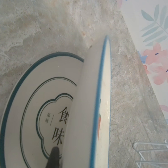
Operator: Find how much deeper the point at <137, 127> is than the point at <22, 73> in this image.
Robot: 22.8 cm
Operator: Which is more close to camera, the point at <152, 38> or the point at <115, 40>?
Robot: the point at <115, 40>
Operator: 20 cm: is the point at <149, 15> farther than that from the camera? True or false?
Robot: true
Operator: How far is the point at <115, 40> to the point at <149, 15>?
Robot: 13.0 cm
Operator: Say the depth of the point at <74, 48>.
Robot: 23.4 cm
